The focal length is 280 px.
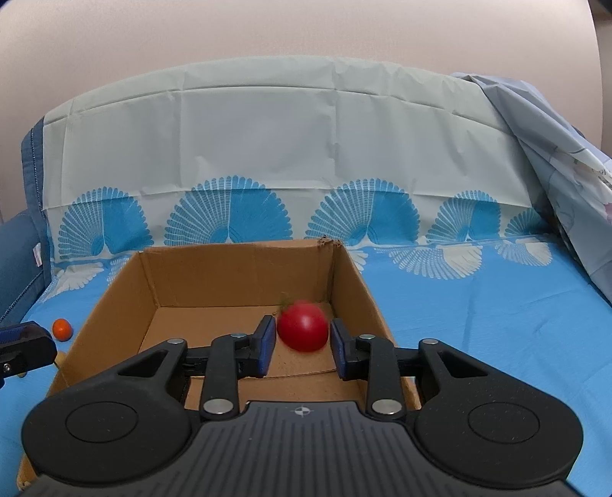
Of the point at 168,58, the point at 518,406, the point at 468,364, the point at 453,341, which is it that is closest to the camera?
the point at 518,406

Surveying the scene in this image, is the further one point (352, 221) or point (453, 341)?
point (352, 221)

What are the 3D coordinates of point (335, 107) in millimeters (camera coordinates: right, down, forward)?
(69, -314, 544)

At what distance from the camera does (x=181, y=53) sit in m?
0.56

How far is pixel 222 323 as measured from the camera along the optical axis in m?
0.38

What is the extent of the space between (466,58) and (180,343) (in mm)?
1031

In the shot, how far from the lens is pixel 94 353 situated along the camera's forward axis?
22.1cm

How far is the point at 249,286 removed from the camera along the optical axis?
398mm

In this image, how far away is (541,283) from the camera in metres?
0.48

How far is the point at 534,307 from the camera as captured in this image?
41.2 cm

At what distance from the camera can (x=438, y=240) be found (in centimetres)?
65.3

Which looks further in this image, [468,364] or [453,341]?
[453,341]

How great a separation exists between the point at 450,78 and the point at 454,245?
1.440ft

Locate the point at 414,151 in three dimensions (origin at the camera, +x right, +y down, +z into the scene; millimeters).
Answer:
(254, -240, 588)

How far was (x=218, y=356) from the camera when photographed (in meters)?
0.08

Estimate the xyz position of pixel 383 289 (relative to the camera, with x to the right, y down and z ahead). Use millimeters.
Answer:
(142, 59, 491)

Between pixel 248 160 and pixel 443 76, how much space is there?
0.54 meters

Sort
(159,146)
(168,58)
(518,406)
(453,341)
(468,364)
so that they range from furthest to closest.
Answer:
(168,58), (159,146), (453,341), (468,364), (518,406)

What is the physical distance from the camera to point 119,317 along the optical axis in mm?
284

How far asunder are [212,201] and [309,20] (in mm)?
551

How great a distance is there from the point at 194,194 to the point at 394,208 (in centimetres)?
43.1

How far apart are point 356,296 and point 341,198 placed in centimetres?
33.9

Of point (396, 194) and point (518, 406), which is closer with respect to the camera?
point (518, 406)
